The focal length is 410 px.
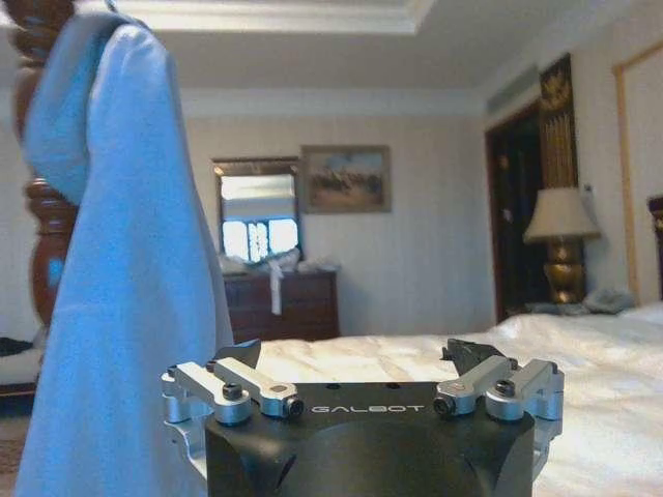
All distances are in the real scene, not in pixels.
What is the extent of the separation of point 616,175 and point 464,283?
5.573ft

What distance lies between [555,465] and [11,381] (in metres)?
3.187

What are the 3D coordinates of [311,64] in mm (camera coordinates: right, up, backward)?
(-179, 1484, -3189)

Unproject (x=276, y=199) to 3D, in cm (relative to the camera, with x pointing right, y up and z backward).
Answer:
(-51.1, 47.9, -360.2)

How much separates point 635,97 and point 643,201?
0.583 meters

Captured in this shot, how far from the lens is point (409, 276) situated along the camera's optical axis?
3.791m

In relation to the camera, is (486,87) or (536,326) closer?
(536,326)

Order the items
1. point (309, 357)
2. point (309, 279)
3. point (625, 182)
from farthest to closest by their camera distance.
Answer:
point (309, 279) → point (625, 182) → point (309, 357)

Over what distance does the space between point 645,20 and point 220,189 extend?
3067mm

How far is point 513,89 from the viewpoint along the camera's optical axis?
3399 mm

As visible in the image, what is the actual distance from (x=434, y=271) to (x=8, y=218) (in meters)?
3.695

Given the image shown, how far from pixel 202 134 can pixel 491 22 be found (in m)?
2.424

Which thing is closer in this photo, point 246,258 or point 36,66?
point 36,66

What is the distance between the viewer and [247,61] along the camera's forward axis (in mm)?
3065

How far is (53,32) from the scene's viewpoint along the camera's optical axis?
0.568 m

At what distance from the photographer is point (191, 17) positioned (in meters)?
2.567

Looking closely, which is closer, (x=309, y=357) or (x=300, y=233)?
(x=309, y=357)

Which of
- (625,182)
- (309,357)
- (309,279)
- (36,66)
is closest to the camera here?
(36,66)

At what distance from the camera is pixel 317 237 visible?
3679mm

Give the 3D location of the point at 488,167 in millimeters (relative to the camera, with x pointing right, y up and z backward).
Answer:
(1457, 816, -3840)

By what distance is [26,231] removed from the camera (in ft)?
11.008

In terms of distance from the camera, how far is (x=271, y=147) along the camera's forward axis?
364.6cm

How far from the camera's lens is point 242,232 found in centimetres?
354.7
